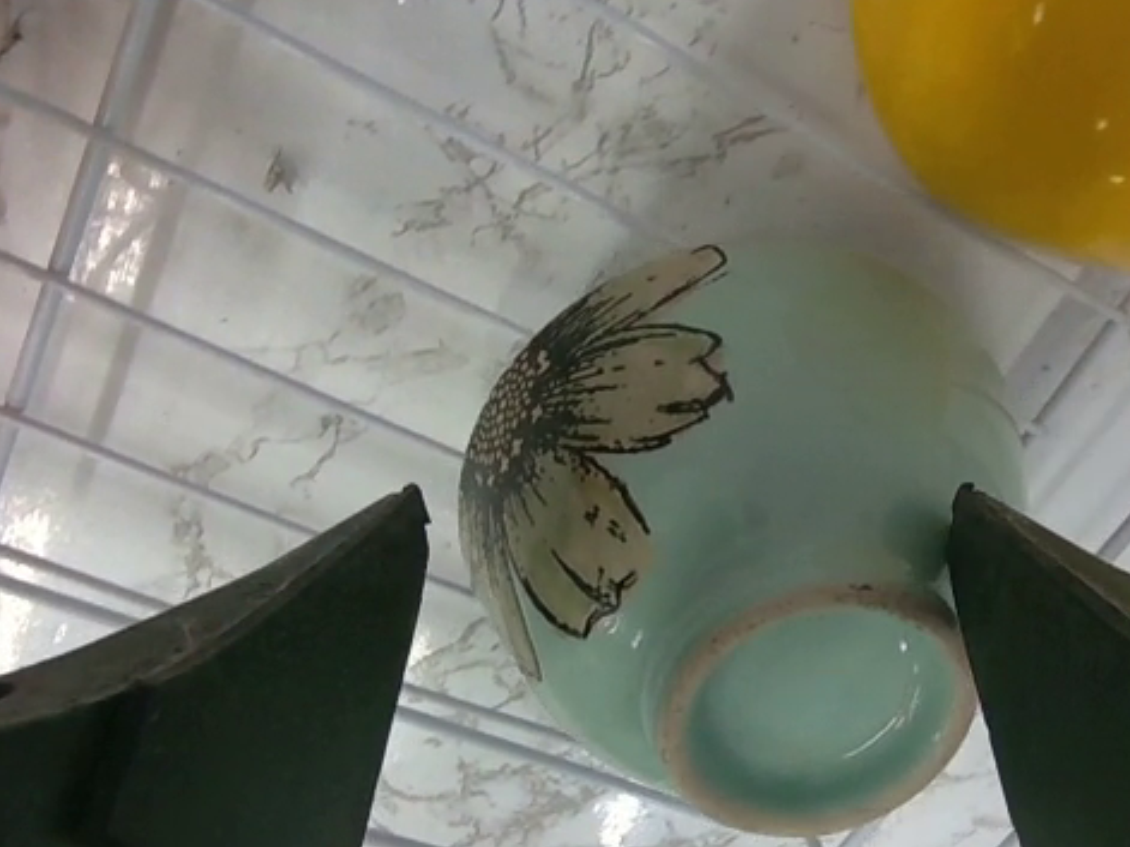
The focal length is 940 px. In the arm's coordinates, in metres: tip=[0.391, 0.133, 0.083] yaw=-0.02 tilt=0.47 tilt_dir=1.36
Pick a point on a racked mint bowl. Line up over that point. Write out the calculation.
Racked mint bowl: at (749, 531)
Spot straight below the gripper: (684, 519)
Error right in the image ≈ 0.008 m
Error up in the image ≈ 0.004 m
Image right, in the arm's axes = (cos(yaw), sin(yaw)) = (cos(-0.02), sin(-0.02)) = (1.000, -0.020)
Image up, in the arm's axes = (-sin(yaw), cos(yaw)) = (0.020, 1.000)
Move = error right · image right + error up · image up = 0.008 · (1.000, -0.020) + 0.004 · (0.020, 1.000) = (0.008, 0.004) m
Goal = tip + move = (0.391, 0.133) + (0.008, 0.004) = (0.399, 0.137) m
Length of the move = √(0.008² + 0.004²) = 0.009 m
Lined up before the move (within 0.02 m)? 0.009 < 0.02, so yes
